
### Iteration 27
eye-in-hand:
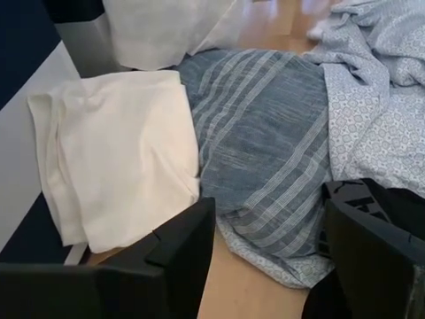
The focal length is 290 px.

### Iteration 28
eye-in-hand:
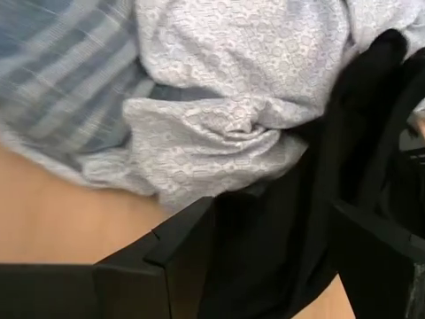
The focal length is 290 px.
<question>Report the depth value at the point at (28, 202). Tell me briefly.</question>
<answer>Depth: 19.3 cm.</answer>
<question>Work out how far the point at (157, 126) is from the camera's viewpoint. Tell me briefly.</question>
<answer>15.0 cm, roughly.</answer>
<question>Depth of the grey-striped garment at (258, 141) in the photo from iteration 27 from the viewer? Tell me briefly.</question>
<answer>Looks like 23.3 cm.</answer>
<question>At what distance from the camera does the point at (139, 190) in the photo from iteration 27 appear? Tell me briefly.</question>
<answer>Close to 23.6 cm.</answer>
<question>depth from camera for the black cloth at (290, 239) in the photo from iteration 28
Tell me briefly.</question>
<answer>It's roughly 14.5 cm from the lens.</answer>
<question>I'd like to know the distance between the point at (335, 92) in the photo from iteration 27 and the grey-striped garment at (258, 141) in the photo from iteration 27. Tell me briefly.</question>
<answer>It's about 8.2 cm.</answer>
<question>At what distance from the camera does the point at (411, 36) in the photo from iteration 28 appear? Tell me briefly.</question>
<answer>Estimated at 21.1 cm.</answer>
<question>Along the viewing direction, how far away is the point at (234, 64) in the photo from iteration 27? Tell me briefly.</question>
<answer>28.7 cm from the camera.</answer>
